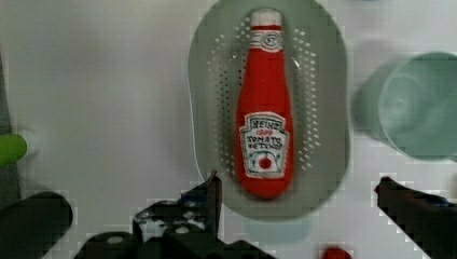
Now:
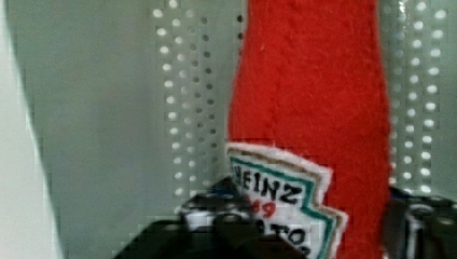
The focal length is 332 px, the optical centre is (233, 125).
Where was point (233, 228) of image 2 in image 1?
on the gripper
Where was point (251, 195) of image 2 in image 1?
moved
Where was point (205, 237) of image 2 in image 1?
on the gripper
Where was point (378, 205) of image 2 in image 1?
moved
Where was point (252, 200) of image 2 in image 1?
moved
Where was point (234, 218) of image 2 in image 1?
on the gripper
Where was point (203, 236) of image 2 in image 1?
on the gripper
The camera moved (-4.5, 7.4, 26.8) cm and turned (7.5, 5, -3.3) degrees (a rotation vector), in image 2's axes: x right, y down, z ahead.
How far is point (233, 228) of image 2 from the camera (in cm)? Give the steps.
Same point in image 1: it moves with the camera, so can't triangulate
Estimated depth ~ 10.3 cm
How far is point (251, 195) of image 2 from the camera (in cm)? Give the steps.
Same point in image 1: it moved, so can't triangulate
Estimated depth ~ 12.7 cm
